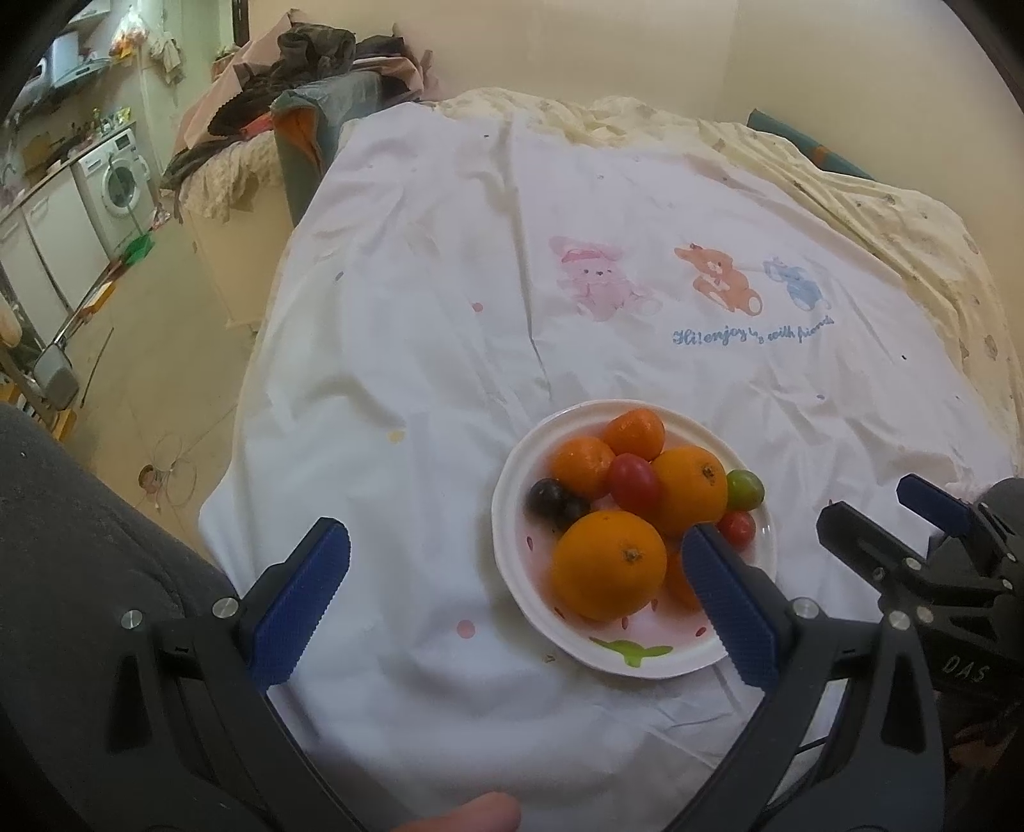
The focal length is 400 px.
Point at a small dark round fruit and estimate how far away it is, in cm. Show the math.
Position in the image: (545, 498)
Endpoints: (537, 515), (556, 481)
Size in the image = √((556 - 537)² + (515 - 481)²) = 39 px
Real size ≈ 2.5 cm
Depth = focal length · real size / size in the image = 400 · 2.5 / 39 = 25.6 cm
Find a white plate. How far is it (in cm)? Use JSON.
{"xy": [524, 544], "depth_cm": 22.8}
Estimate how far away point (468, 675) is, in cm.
16.9
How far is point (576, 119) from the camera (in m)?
0.863
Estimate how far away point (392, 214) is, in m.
0.435
